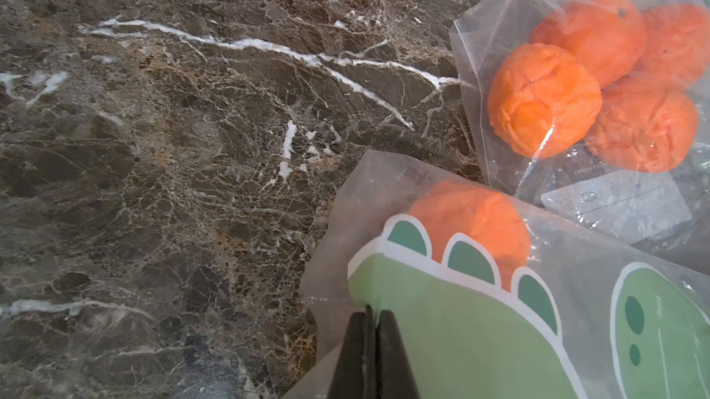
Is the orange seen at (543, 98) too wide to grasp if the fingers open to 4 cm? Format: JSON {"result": true}
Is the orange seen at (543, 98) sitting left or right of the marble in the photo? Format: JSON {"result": "right"}
